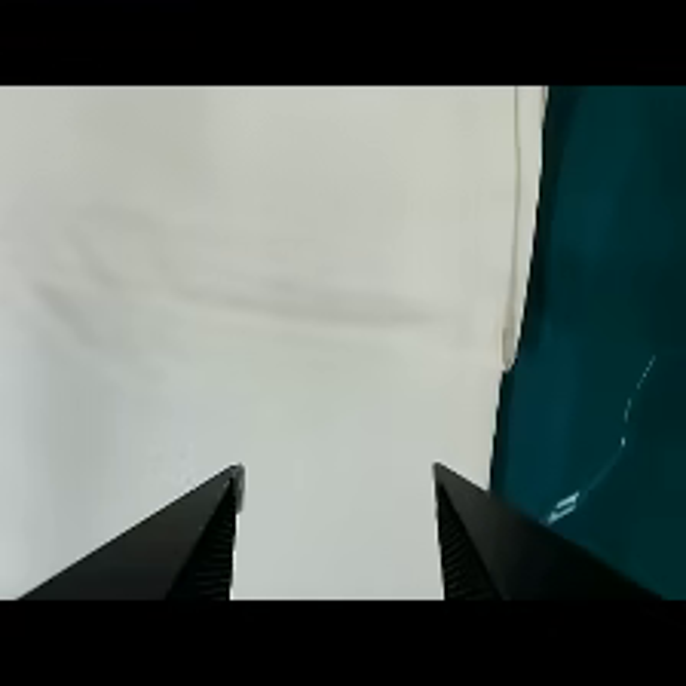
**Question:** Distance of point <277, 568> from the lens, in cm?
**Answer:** Estimated at 38.9 centimetres.

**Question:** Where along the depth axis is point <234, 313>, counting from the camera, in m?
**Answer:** Approximately 0.360 metres.

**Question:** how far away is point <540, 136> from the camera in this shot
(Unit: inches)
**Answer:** It's about 11.2 inches away.

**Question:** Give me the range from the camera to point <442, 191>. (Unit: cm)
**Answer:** Close to 30.4 centimetres.

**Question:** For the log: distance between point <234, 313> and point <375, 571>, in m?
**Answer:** Around 0.154 metres, point to point.

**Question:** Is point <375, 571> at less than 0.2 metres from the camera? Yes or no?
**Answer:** no

